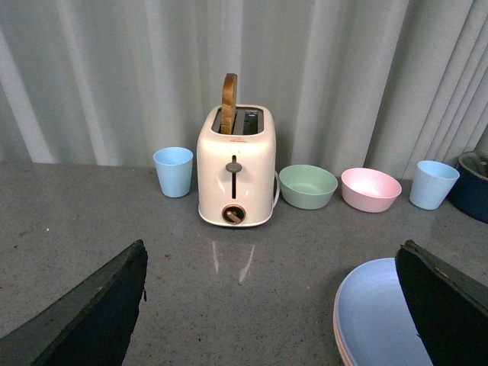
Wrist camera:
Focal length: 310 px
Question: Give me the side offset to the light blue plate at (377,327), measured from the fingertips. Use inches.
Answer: 6.3 to the right

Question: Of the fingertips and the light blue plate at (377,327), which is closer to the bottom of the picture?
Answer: the light blue plate at (377,327)

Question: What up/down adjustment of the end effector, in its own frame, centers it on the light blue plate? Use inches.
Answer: 10.8 down

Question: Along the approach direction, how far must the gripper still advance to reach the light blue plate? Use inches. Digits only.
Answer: 6.5

